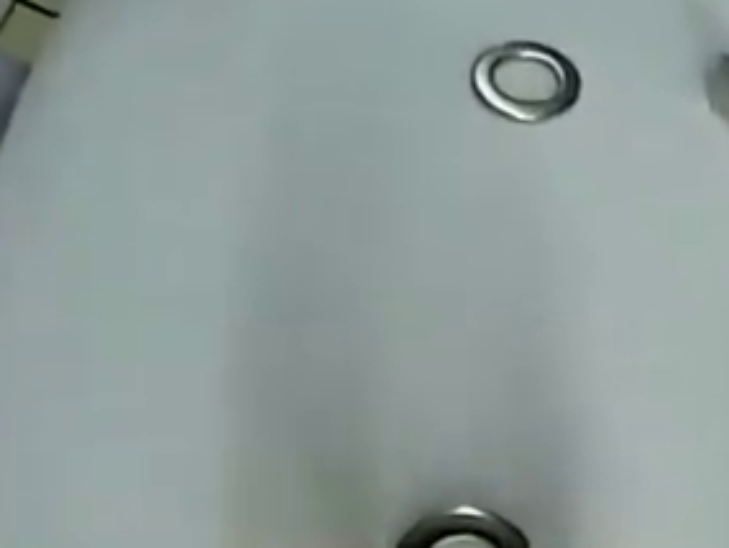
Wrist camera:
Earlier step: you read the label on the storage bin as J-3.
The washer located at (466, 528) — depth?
Roughly 117 millimeters
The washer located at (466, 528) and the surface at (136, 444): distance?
Roughly 93 millimeters
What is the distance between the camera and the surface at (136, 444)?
Roughly 140 millimeters
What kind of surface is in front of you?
A smooth, pale grey-white surface
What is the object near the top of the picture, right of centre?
A metal ring, like a washer
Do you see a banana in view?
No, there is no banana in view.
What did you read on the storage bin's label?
J-3
